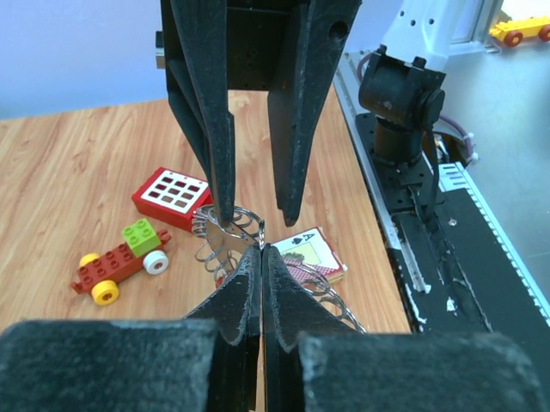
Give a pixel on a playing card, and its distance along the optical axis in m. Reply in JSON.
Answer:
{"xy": [309, 254], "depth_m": 0.409}

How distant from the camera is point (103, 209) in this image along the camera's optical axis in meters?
0.52

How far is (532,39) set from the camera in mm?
697

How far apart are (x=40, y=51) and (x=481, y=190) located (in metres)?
0.78

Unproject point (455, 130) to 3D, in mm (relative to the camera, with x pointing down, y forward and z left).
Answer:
(-110, 548, -264)

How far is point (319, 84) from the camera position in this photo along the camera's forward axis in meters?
0.15

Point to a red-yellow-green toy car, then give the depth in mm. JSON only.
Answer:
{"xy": [120, 262], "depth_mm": 416}

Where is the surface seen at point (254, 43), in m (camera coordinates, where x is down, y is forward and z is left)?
(-0.074, 0.170, 0.009)

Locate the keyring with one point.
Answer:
(234,232)

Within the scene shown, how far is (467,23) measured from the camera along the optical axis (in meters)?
0.70

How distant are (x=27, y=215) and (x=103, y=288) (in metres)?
0.22

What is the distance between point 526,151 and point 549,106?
124 millimetres

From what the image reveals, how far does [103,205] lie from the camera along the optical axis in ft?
1.70

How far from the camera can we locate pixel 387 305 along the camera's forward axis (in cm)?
38.4

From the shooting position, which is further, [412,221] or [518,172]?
[518,172]

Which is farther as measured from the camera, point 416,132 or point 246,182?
point 246,182

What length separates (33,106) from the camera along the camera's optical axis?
0.75 metres

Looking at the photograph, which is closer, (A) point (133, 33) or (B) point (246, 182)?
(B) point (246, 182)

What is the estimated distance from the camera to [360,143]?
55.4cm

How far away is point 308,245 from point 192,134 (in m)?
0.27
